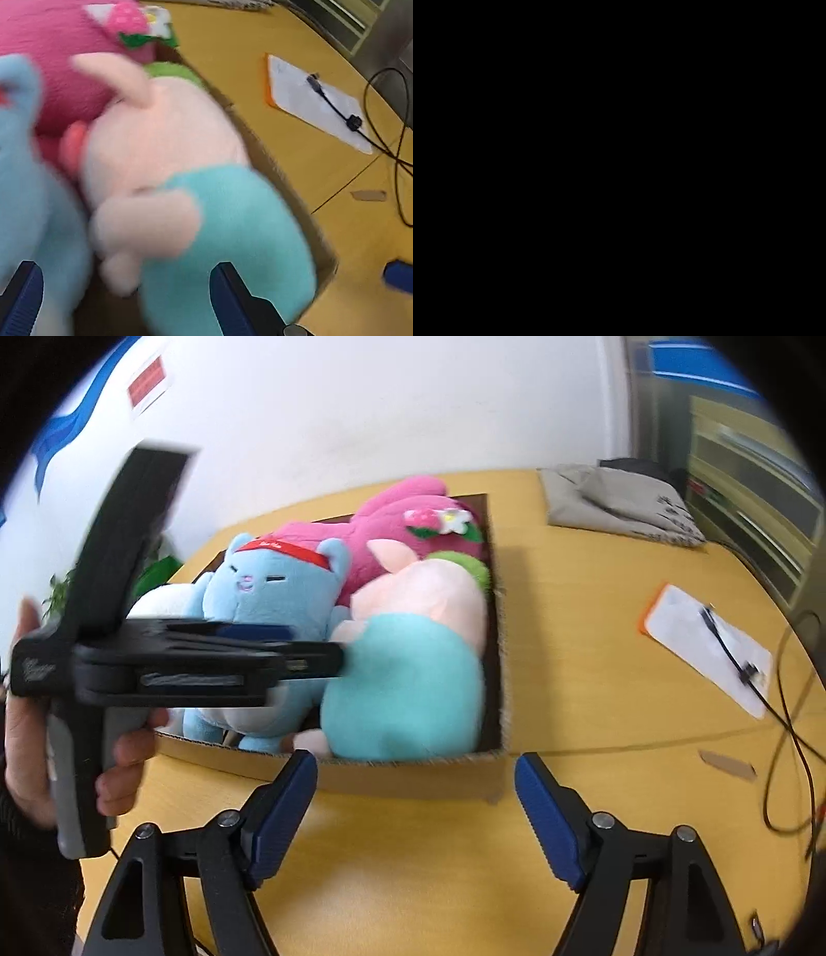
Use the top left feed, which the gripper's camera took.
Query: Let me know the depth of the teal outfit at 245,238. Measure in cm. Digits only.
Result: 14.9
Query: Give me the depth of the surface at 3,182. Measure in cm. Digits only.
Result: 10.6
Query: Which sits closer to the camera, the surface at 145,243 or the surface at 308,205, in this frame?
Result: surface at 145,243
Query: Work out whether the surface at 291,176 or the surface at 350,169 is the more distant one.
Result: surface at 350,169
